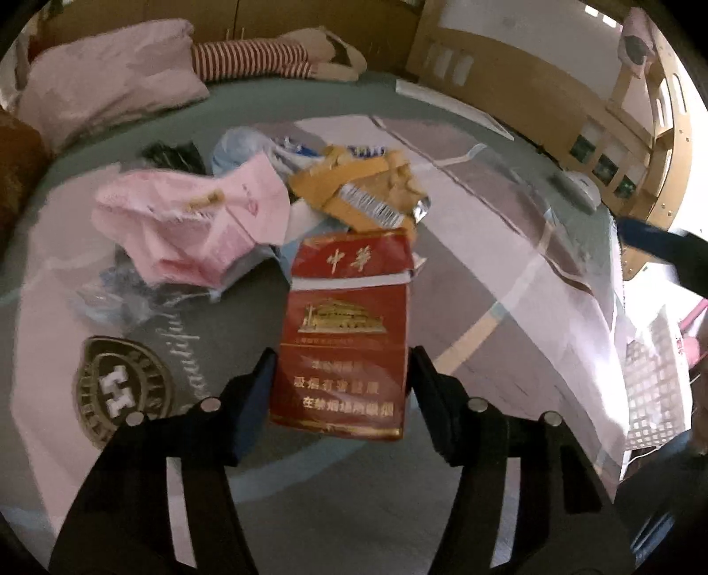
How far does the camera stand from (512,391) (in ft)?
0.538

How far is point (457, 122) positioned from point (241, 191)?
802 mm

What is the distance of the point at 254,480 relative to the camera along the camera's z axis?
10.4cm

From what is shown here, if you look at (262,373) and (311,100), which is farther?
(311,100)

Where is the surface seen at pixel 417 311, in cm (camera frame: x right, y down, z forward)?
(5.5, 1.9, 19.4)

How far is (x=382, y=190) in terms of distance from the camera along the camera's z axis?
18.5 centimetres

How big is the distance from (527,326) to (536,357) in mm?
32

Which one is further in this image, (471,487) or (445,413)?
(445,413)

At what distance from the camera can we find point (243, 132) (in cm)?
21.4

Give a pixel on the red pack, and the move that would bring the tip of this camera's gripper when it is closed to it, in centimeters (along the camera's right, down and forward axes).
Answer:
[343, 335], offset (0.0, -1.6, -3.0)

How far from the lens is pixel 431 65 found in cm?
112.1

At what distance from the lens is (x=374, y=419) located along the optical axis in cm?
8.3

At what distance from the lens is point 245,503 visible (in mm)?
95

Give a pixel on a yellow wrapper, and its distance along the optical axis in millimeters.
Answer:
(367, 190), 176 millimeters

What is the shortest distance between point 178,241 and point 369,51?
5.057ft

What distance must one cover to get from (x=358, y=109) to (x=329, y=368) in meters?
0.578

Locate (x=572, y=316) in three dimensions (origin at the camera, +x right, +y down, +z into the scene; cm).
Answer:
(26.6, 3.6, 23.1)

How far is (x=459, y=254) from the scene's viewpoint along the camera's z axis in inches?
9.71

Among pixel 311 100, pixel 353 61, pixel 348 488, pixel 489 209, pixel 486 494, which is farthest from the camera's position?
pixel 353 61
